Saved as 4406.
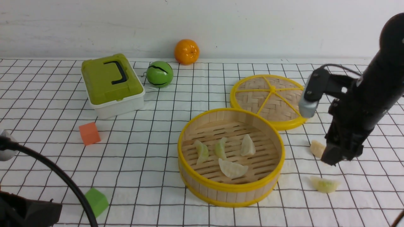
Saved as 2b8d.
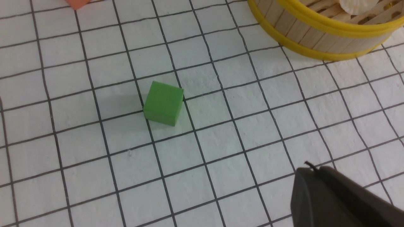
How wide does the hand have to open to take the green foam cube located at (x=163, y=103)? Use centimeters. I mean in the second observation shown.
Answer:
about 3.7 cm
